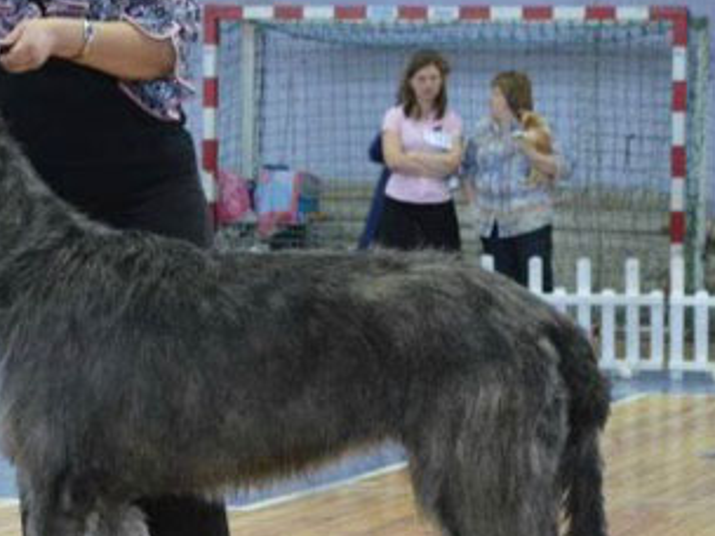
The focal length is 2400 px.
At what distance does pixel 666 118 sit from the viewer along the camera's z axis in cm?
1771

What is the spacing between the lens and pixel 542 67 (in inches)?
710

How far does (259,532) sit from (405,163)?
4.82m

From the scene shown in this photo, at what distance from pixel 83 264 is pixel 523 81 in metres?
8.92

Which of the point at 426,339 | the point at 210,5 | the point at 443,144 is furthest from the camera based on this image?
the point at 210,5

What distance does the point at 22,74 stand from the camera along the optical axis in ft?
16.3

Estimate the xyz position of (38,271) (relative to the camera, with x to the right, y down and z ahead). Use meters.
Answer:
(-0.62, 0.01, 4.63)

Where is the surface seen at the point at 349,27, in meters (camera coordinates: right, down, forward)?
(-0.06, -1.82, 18.13)

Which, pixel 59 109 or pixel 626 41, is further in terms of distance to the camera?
pixel 626 41

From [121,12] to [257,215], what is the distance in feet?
40.8

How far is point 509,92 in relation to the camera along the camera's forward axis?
1330 centimetres

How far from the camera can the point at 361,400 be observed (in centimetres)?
448

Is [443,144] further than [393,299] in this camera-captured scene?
Yes

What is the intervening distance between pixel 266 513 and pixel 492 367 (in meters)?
4.12

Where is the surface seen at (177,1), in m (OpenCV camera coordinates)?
(-0.37, -0.55, 4.96)

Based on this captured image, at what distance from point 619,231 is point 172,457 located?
13.1 meters

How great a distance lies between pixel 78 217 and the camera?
4.74m

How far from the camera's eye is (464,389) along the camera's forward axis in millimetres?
4385

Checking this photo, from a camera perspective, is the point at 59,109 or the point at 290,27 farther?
the point at 290,27

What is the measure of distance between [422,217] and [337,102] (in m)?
5.97

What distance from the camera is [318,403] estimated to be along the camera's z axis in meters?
4.49

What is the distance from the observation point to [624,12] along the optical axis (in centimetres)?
1666

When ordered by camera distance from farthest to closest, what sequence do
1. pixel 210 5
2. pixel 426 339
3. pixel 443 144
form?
pixel 210 5, pixel 443 144, pixel 426 339
